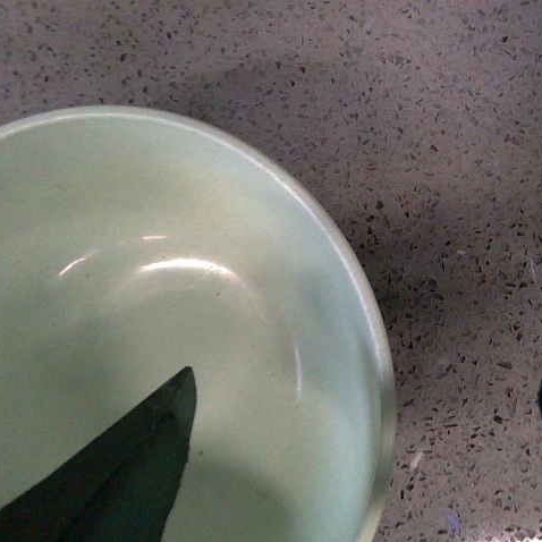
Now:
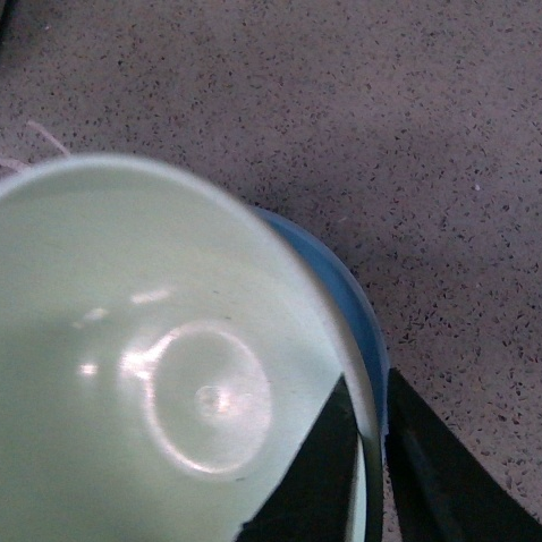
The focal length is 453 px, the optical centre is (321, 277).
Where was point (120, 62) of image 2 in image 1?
out of view
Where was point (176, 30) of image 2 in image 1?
out of view
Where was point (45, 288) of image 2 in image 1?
out of view
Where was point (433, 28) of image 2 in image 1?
out of view
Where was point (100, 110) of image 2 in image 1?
out of view
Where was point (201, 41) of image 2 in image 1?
out of view
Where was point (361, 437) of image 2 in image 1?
on the gripper
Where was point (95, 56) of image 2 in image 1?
out of view
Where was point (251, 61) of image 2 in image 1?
out of view
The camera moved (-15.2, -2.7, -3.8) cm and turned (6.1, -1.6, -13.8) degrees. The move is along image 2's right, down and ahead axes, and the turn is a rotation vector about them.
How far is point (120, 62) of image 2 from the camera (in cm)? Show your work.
Match in image 1: out of view, so can't triangulate
Estimated depth ≈ 23.0 cm
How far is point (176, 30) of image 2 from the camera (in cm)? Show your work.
Match in image 1: out of view, so can't triangulate
Estimated depth ≈ 23.1 cm
